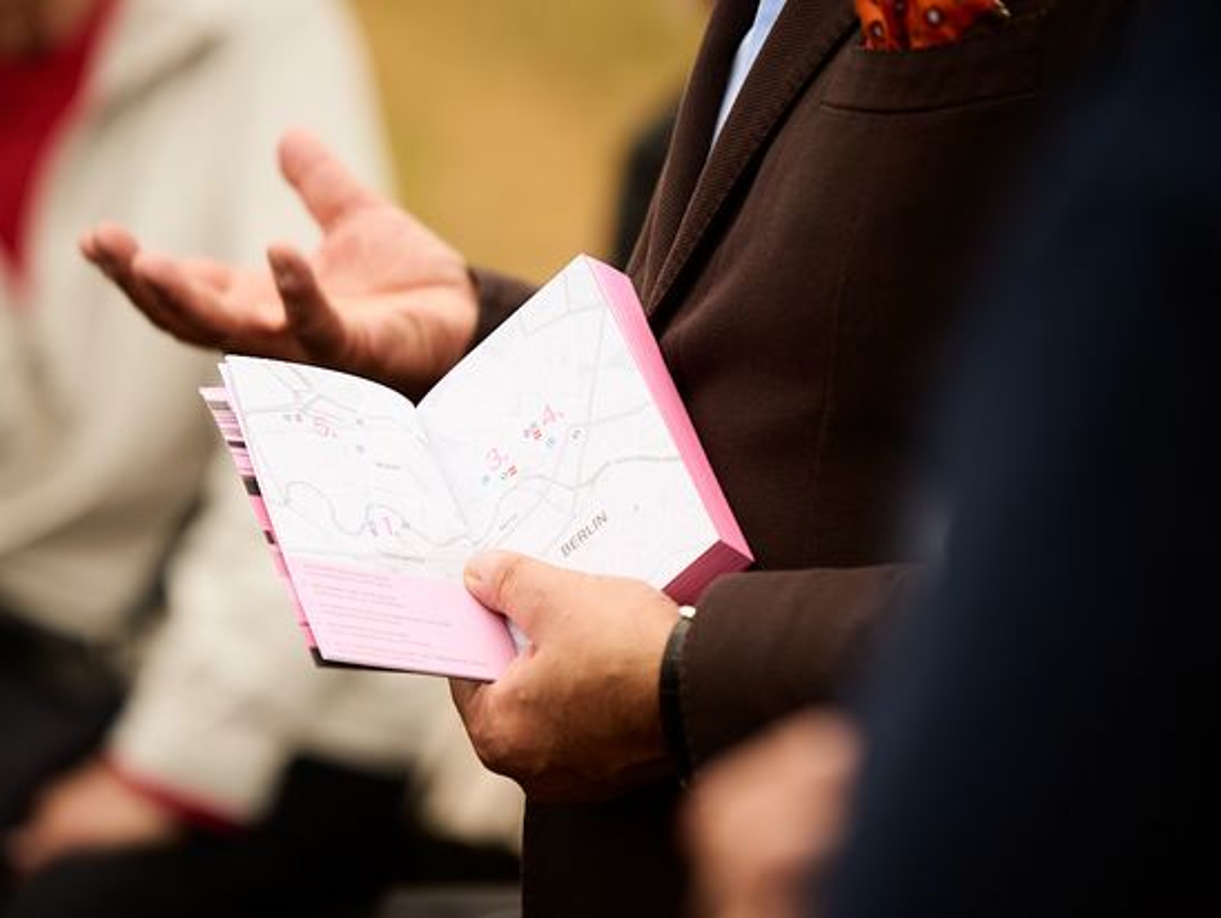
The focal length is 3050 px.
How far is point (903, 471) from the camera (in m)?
1.24
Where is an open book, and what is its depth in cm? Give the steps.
Location: (475, 480)
Endpoints: (261, 520), (694, 435)
Size in pixels = sqrt((694 - 261)^2 + (520 - 435)^2) = 441 px
True size: about 19.0 cm
Depth = focal length * true size / size in pixels = 3050 * 19.0 / 441 = 131.4 cm
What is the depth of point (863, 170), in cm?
122.7
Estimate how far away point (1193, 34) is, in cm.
90.9
